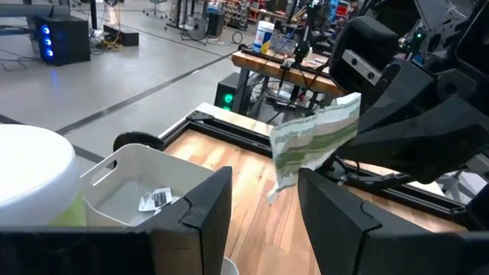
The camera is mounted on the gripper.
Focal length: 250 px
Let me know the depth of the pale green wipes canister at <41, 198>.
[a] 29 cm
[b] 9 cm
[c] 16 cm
c
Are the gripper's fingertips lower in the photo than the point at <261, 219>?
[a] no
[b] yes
a
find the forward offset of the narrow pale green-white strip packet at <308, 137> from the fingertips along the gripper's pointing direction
2 cm
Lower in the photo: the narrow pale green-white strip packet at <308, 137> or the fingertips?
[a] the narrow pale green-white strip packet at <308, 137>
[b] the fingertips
b
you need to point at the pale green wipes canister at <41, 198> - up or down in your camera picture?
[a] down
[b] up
a
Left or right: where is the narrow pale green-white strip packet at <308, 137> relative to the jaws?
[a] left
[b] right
b
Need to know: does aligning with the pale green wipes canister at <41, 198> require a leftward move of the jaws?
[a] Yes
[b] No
a
